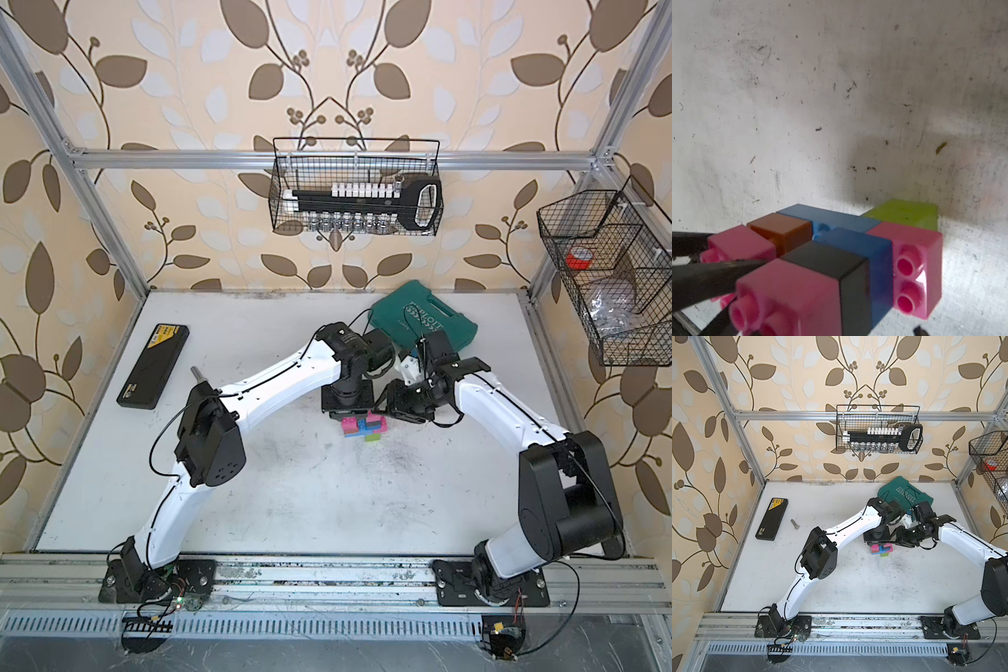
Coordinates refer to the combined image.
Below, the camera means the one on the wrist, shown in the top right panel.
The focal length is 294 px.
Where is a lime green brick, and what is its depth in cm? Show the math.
Location: (903, 214)
Endpoints: (875, 206), (937, 218)
Size in the image = √((937 − 875)² + (218 − 206)²) = 63 px
Real size ≈ 3.7 cm
Distance from the camera = focal length × real size / size in the image = 294 × 3.7 / 63 = 17.3 cm
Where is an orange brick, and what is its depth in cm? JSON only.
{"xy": [778, 227], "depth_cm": 16.0}
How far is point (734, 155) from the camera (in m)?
0.275
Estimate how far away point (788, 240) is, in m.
0.155
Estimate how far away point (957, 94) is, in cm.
15.6
